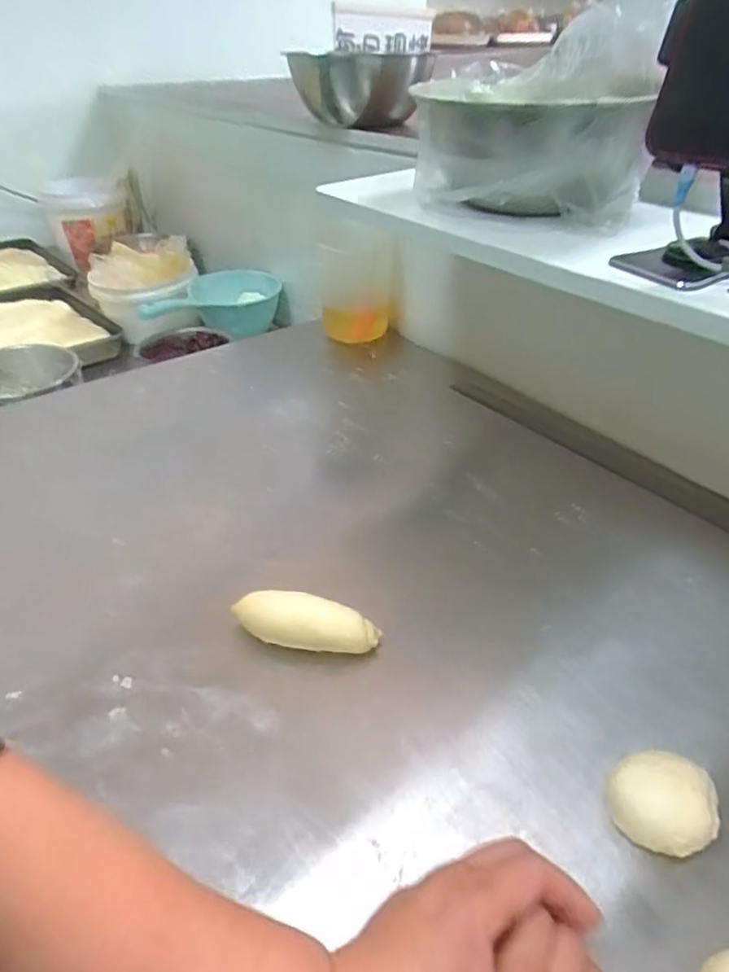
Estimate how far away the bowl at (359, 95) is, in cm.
92.0
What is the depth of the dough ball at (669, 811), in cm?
36.6
